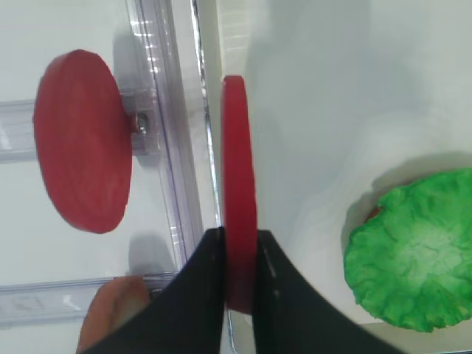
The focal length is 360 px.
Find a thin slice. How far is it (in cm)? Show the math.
Pixel: (82, 130)
Opposite edges: (76, 50), (90, 231)
Span in the image = √((90 − 76)² + (231 − 50)²) = 182 px
Real span ≈ 7.3 cm
Distance from the camera = focal length × real span ÷ span in the image = 360 × 7.3 ÷ 182 = 14.4 cm
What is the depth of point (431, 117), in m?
0.209
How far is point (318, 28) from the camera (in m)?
0.189
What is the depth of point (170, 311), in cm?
7.2
